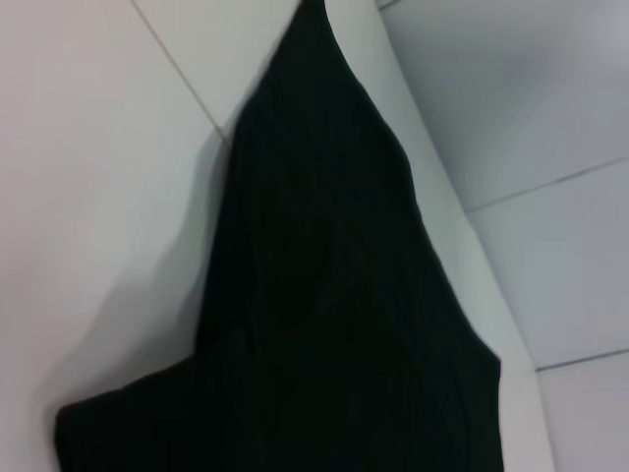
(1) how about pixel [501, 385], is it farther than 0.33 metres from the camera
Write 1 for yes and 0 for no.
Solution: 1
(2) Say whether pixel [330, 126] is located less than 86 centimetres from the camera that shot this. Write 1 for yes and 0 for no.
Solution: 1
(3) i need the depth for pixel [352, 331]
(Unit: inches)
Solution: 15 inches
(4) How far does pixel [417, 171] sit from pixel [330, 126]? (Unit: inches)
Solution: 12 inches
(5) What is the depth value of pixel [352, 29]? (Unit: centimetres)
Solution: 68 centimetres
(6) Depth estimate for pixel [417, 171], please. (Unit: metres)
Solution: 0.76 metres
